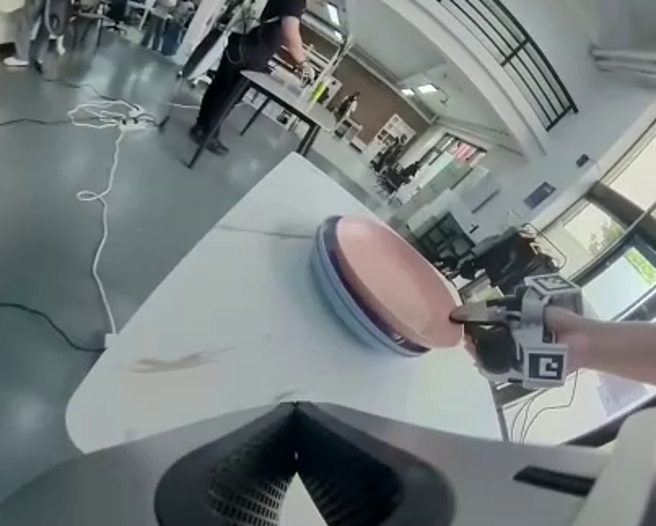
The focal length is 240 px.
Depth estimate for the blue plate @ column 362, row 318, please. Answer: 28.1 centimetres, roughly.
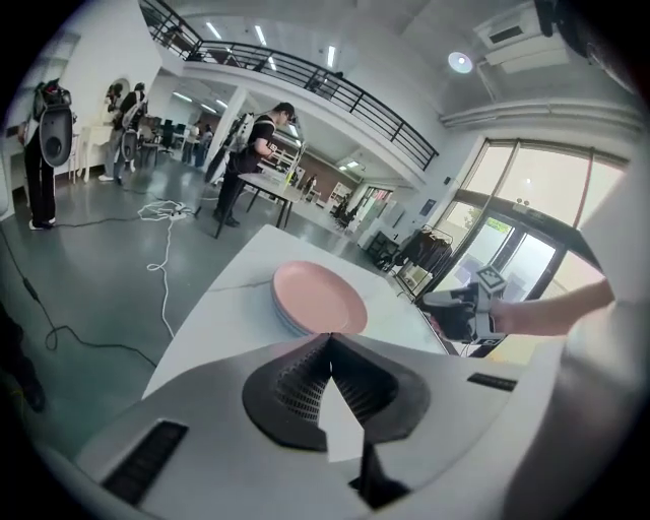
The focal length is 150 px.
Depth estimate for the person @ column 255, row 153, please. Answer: 140.6 centimetres, roughly.
